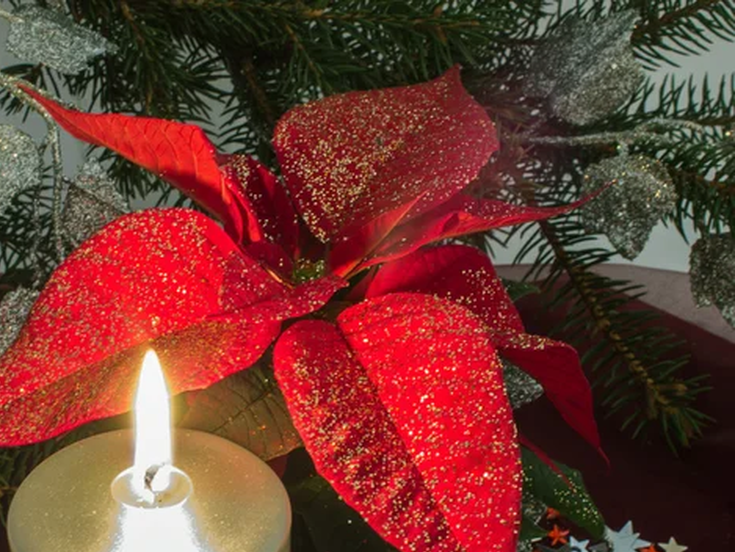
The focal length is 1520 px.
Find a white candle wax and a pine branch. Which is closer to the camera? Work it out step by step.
White candle wax: at (152, 533), depth ≈ 36.0 cm
Pine branch: at (621, 336), depth ≈ 54.2 cm
Comparison: 36.0 < 54.2
Closer to the camera: white candle wax
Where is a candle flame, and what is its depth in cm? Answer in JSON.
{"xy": [152, 427], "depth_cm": 36.7}
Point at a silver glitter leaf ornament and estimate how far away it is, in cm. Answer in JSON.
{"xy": [586, 68], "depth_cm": 51.9}
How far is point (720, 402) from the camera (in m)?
0.559
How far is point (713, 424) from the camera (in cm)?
55.5
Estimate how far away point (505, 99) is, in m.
0.557
